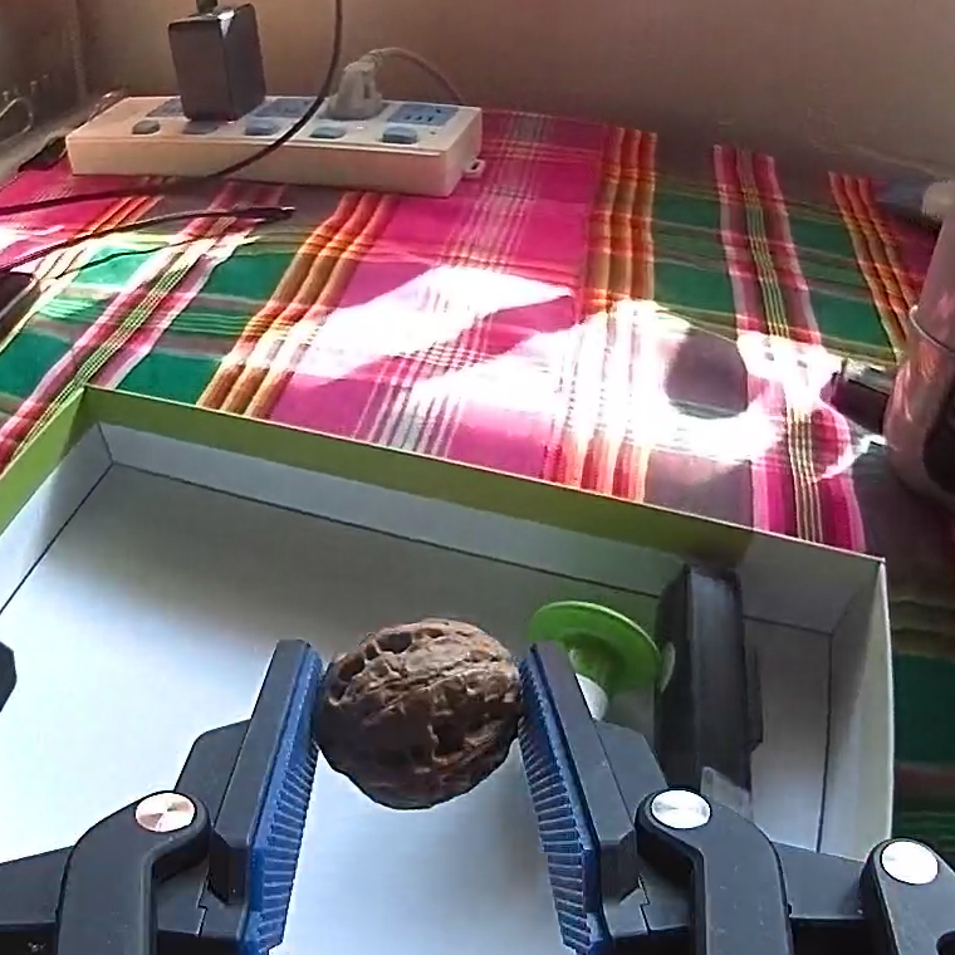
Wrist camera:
Jaw opening for the bumpy walnut? I need it in cm.
3.0
In this picture, how far from the camera is the bumpy walnut? I need it in cm.
10.4
